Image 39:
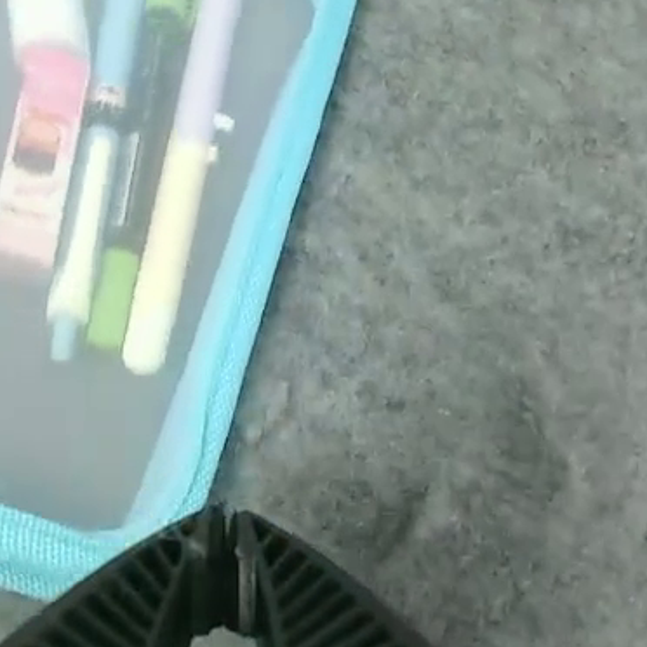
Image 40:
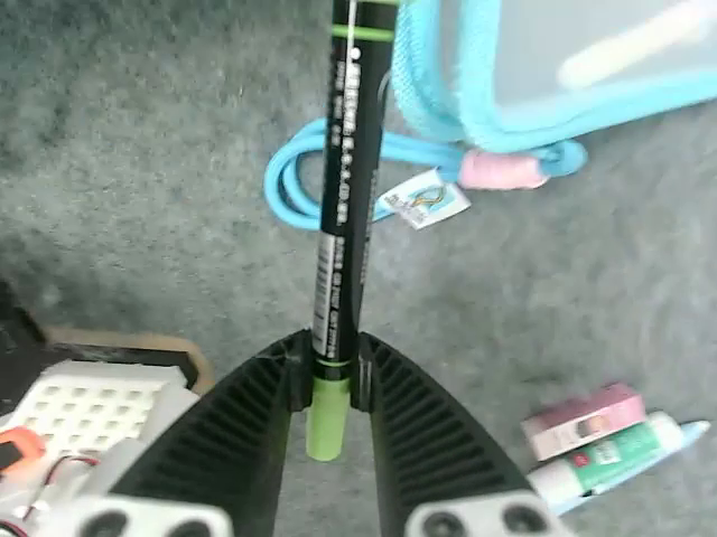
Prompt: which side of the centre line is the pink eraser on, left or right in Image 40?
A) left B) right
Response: B

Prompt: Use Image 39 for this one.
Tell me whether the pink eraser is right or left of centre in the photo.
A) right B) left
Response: B

